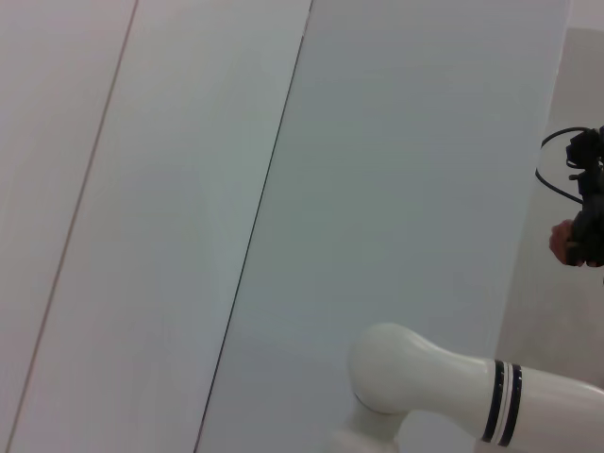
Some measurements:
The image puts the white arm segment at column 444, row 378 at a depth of five hundred two millimetres.
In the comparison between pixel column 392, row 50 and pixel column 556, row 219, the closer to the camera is pixel column 392, row 50.
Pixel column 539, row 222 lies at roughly one thousand five hundred eighty-three millimetres from the camera.
